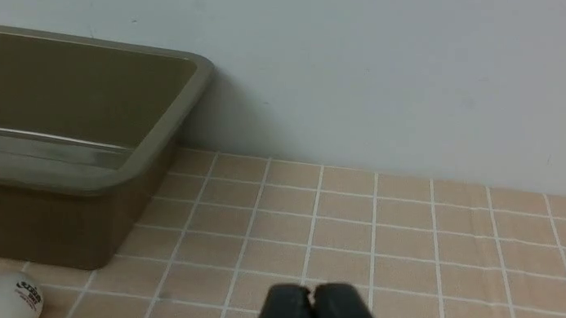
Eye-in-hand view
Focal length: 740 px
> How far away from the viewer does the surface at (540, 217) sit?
61.6 centimeters
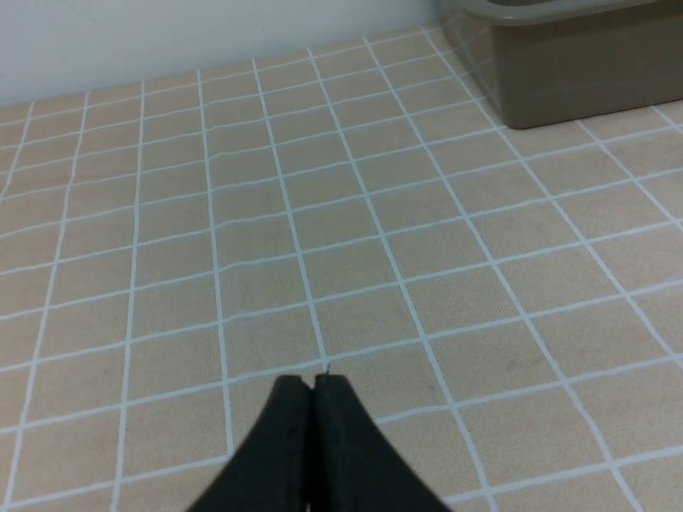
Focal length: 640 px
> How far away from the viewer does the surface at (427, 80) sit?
49.3 centimeters
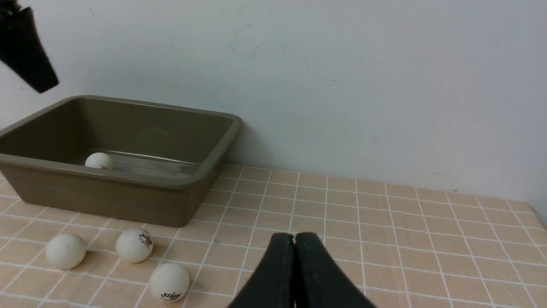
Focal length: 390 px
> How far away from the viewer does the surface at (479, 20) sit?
50.8 centimeters
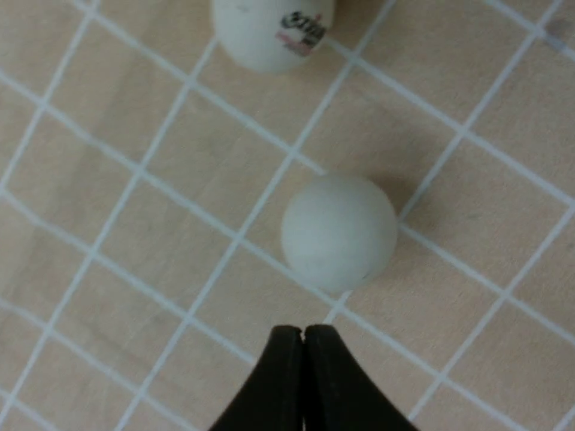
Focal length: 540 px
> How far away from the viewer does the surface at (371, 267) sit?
17.7 centimeters
